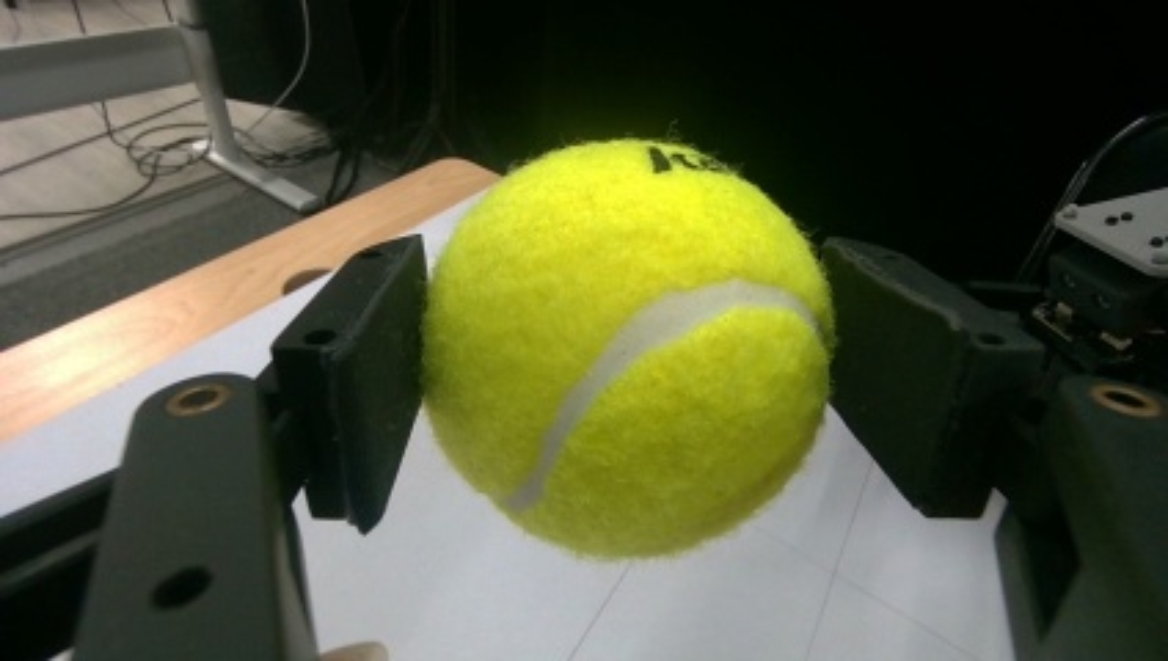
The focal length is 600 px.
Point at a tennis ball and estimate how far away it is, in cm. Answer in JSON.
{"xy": [629, 329], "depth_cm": 6.6}
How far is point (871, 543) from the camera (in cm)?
33.6
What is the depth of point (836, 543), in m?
0.333
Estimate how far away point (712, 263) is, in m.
0.068
